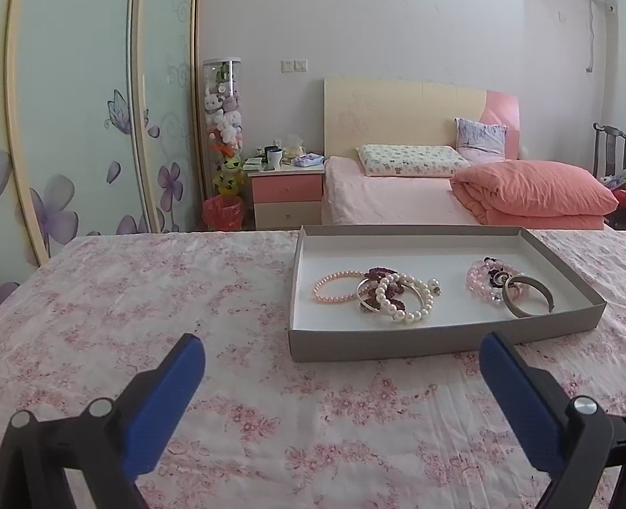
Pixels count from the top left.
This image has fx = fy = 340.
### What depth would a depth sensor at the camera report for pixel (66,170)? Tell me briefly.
Seen from the camera, pixel (66,170) lies at a depth of 0.87 meters.

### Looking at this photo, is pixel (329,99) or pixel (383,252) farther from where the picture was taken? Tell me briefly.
Comparing how far pixel (329,99) and pixel (383,252) are from the camera, the farther is pixel (329,99).

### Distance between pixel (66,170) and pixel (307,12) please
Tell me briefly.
The Euclidean distance from pixel (66,170) to pixel (307,12) measures 1.81 meters.

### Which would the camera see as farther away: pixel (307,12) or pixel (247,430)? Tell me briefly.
Depth comparison of pixel (307,12) and pixel (247,430): the farther is pixel (307,12).

